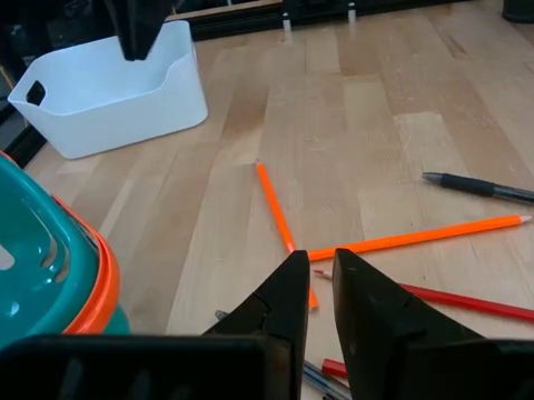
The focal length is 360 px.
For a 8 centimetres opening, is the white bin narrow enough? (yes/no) No
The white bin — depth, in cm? 48.5 centimetres
